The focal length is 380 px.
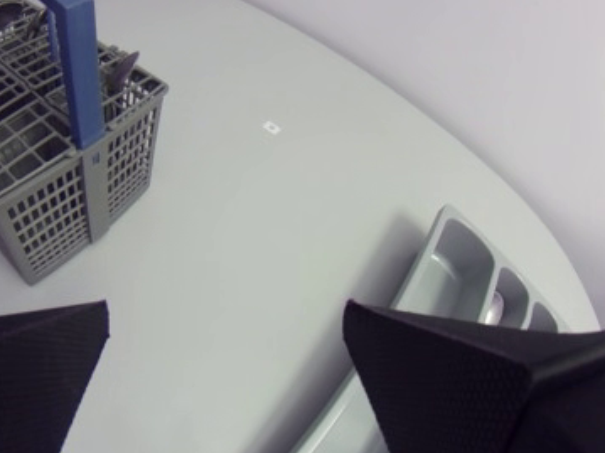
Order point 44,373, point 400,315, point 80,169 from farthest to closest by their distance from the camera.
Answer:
point 80,169, point 400,315, point 44,373

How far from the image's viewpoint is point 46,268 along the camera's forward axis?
0.24 meters

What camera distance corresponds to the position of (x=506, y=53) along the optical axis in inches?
19.08

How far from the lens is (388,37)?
56.3 centimetres

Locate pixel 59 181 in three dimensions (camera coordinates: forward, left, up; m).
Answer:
(0.191, 0.141, 0.026)

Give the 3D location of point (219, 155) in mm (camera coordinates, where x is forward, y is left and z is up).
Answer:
(382, 84, 73)

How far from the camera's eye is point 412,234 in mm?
428

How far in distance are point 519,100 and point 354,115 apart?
0.28m

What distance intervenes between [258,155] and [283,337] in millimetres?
195

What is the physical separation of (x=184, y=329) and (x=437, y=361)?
0.800 feet

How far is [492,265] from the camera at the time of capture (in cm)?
37.2

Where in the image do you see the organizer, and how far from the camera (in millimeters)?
(447,258), 414 millimeters

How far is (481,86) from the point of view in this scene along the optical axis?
54.0 cm

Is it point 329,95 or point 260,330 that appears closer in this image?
point 260,330

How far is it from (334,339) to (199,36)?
0.45 meters

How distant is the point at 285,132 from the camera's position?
1.439 ft

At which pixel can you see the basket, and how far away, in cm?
(44, 142), 17.5 cm

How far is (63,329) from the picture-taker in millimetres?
68

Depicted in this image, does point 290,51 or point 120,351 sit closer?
point 120,351
